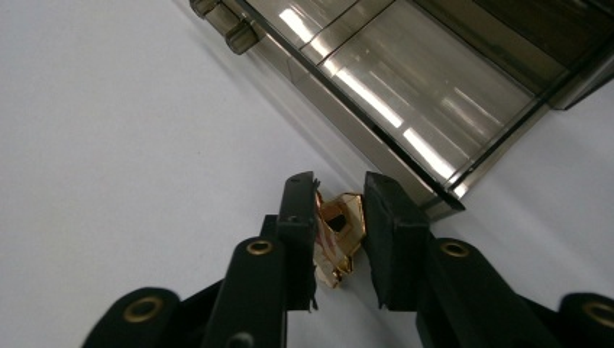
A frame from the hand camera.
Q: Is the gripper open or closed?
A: Partly closed, around an object
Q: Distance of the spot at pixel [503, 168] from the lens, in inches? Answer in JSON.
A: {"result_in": 4.6}
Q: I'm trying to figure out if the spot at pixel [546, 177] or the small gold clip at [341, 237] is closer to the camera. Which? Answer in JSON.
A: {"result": "small gold clip at [341, 237]"}
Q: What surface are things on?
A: They are on a plain, whitish flat surface.
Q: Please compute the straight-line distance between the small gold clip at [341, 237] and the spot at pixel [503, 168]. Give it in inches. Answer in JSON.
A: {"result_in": 2.8}
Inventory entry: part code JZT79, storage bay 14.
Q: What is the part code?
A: JZT79
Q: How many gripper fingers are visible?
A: There are two gripper fingers.
